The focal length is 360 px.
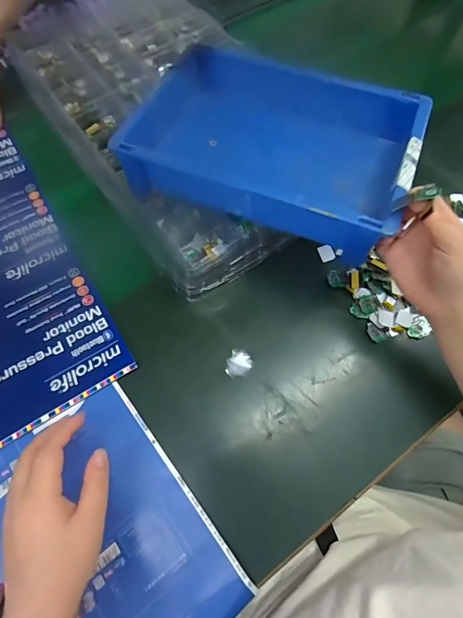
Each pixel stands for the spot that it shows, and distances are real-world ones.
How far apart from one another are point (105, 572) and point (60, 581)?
0.098 m

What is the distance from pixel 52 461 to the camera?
29.3 centimetres

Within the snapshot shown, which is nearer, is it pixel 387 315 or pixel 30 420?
pixel 30 420

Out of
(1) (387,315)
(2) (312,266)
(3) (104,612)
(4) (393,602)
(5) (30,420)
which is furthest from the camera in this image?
(2) (312,266)

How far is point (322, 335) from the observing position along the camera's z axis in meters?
0.481

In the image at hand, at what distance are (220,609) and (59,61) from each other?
30.56 inches

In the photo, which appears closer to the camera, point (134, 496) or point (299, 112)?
point (134, 496)

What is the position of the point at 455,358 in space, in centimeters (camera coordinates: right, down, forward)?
(22.3, 4.9, 35.9)

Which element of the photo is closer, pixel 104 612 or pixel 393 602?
pixel 393 602

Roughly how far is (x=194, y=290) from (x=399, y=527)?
13.46 inches

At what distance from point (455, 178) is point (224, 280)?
392mm

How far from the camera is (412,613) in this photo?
21.5 centimetres

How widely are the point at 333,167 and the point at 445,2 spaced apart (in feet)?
4.340

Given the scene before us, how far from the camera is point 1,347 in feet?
1.391

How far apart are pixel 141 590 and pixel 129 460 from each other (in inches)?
4.46

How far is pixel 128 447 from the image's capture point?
1.251 ft

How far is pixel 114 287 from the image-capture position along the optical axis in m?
0.482

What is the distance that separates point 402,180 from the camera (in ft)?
1.170

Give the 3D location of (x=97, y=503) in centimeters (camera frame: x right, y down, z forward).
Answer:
(-11.0, 16.0, 29.7)

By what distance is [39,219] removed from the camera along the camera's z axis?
0.522 metres

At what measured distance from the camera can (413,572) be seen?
0.241 metres

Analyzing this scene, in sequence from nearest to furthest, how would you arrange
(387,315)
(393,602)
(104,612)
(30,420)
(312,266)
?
(393,602) < (104,612) < (30,420) < (387,315) < (312,266)

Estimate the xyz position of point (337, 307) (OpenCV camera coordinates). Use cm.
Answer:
(14.1, -0.2, 47.7)
